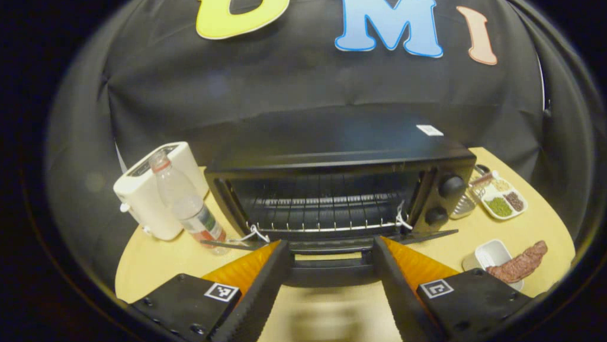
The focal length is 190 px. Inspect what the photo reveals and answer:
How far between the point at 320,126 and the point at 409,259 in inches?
9.82

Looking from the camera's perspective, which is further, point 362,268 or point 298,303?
point 298,303

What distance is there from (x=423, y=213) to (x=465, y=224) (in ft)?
0.556

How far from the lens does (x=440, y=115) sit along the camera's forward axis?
489mm

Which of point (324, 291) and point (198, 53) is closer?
point (324, 291)

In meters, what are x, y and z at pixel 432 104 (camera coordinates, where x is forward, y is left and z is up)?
(0.471, -0.412, 0.241)

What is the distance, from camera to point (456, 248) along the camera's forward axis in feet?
0.752

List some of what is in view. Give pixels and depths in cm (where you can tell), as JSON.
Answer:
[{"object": "small white tray", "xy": [488, 253]}, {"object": "bottle", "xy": [186, 209], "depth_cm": 23.9}, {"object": "table", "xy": [154, 256]}, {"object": "wire rack", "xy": [326, 218]}, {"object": "toaster", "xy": [151, 191]}, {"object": "oven", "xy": [337, 179]}]

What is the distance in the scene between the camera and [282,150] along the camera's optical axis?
0.229 metres

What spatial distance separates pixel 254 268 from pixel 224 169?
5.49 inches

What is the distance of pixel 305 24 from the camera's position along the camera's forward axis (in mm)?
356

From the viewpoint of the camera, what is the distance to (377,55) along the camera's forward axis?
0.397 m

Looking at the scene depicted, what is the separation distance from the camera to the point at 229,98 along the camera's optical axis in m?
0.486

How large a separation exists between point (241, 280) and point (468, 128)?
821mm

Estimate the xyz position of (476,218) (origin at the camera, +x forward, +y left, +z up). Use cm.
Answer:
(26.3, -35.9, -12.5)

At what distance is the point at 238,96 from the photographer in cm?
48.3

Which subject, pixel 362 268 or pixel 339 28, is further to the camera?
pixel 339 28

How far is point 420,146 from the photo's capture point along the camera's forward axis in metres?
0.199
